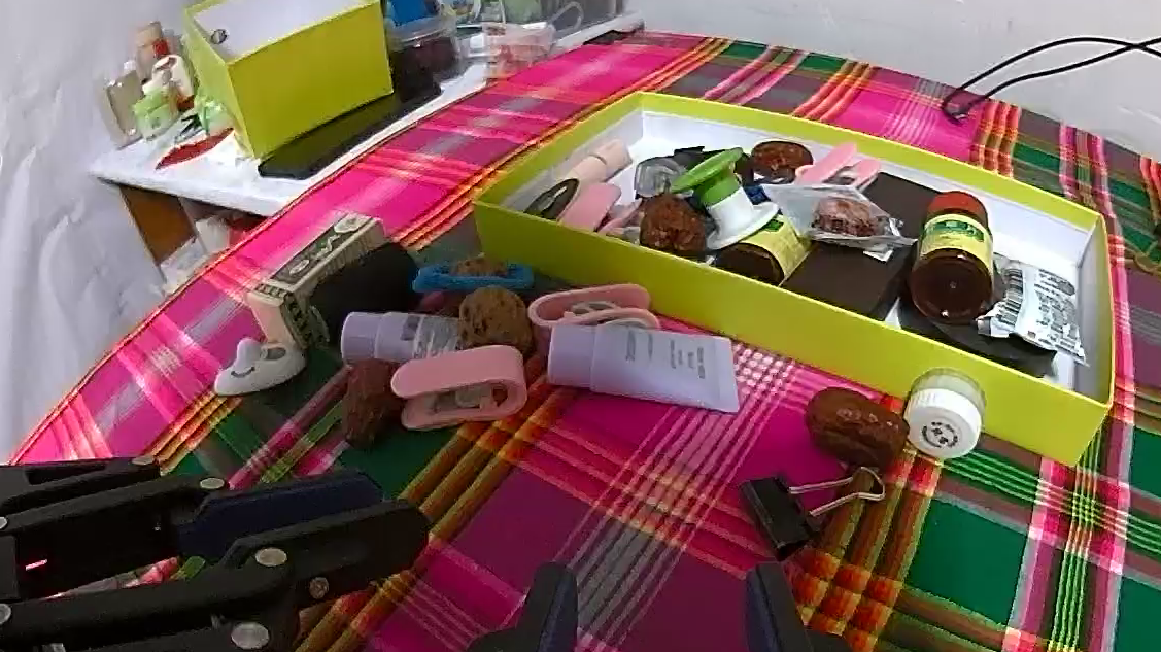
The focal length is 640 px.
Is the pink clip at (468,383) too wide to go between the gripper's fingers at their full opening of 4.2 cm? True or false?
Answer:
false
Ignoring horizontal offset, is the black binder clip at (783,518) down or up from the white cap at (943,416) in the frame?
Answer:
down
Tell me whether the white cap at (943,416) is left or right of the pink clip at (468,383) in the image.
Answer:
right
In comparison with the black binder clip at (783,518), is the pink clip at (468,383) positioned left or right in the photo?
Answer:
left
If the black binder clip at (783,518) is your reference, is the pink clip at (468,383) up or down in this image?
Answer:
up
